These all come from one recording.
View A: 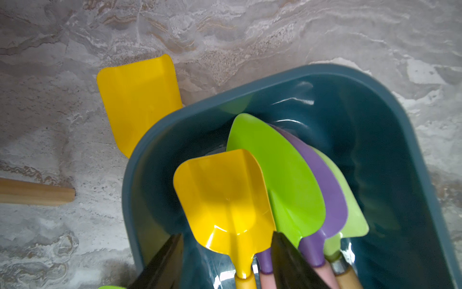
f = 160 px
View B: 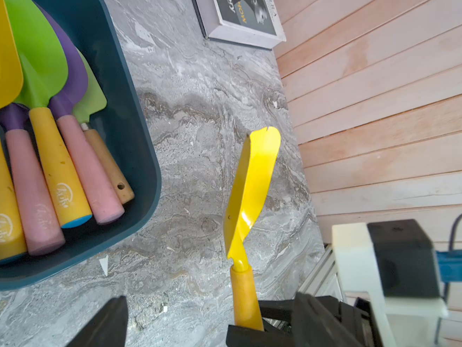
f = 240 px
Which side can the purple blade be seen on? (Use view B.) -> left
